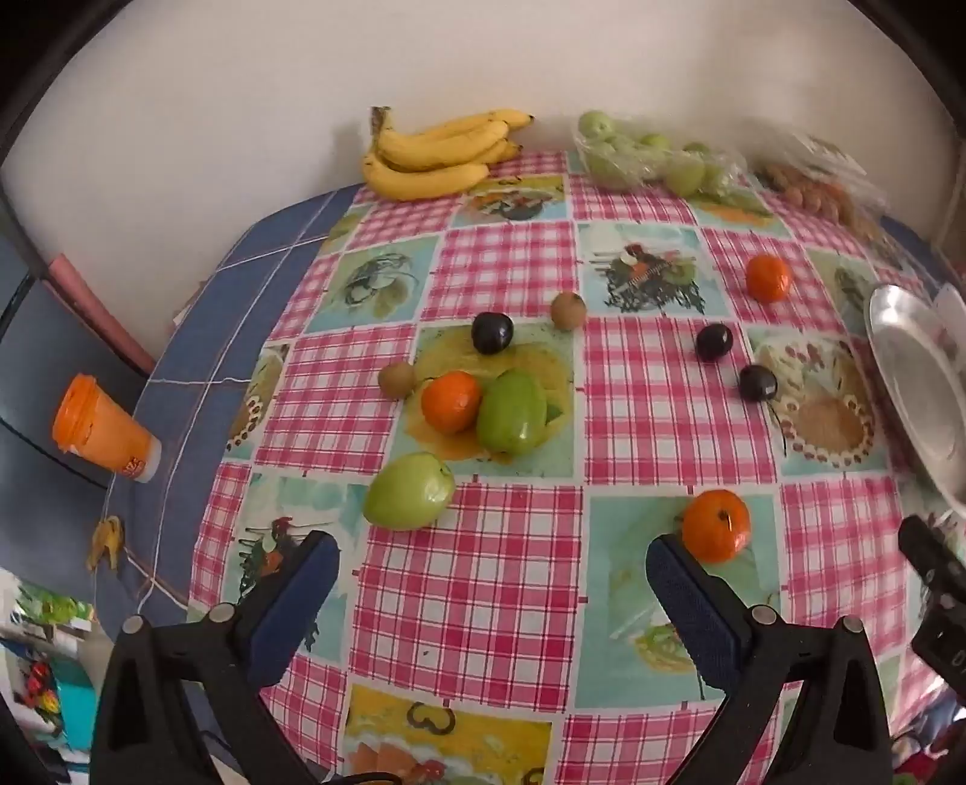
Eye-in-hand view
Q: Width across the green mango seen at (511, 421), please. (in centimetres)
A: It measures about 3.6 cm.
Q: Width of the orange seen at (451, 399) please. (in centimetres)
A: It measures about 3.5 cm.
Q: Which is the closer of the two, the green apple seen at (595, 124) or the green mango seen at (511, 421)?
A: Should be the green mango.
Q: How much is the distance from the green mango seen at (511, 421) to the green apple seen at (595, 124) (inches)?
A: Just about 14.5 in.
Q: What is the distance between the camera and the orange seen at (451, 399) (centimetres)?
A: Approximately 20.2 cm.
